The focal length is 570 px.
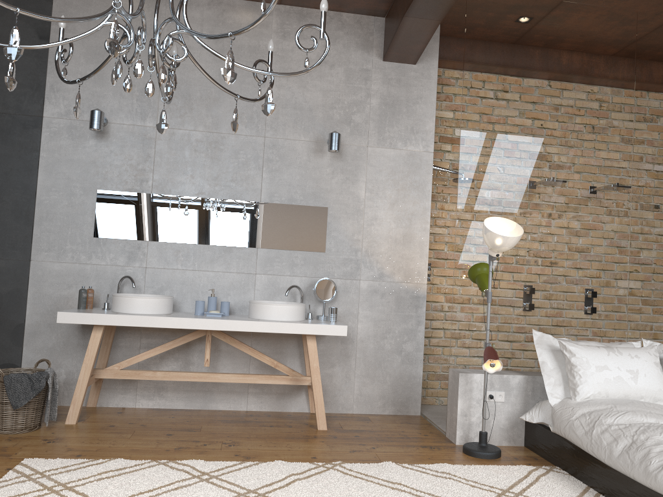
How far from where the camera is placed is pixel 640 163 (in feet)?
14.8

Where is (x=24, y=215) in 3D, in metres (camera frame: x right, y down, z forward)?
(-2.28, -0.24, 4.27)

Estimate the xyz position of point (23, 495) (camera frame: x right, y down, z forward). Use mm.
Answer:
(-1431, 1148, 2668)

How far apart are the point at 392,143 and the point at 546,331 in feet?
6.41

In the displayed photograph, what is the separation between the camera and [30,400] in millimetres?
3663

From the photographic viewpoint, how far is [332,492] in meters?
2.94

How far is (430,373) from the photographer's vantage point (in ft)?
17.3

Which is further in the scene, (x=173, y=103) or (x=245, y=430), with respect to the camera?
(x=173, y=103)

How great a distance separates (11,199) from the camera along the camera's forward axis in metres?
4.03

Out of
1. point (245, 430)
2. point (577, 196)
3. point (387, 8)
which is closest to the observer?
point (245, 430)

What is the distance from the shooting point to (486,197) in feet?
14.2

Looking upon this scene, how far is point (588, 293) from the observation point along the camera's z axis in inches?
173

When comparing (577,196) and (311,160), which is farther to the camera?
(311,160)

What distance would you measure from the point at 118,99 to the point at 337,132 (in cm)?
177

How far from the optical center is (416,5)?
13.3ft

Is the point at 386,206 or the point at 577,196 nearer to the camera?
the point at 577,196

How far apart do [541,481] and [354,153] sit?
111 inches

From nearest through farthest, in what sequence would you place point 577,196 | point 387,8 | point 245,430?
point 245,430, point 577,196, point 387,8

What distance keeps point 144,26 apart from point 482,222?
2831 mm

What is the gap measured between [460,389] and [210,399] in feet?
6.46

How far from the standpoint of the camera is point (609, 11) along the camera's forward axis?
4522mm

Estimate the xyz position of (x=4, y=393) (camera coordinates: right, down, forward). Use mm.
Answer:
(-2047, 911, 3598)

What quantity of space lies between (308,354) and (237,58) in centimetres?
247
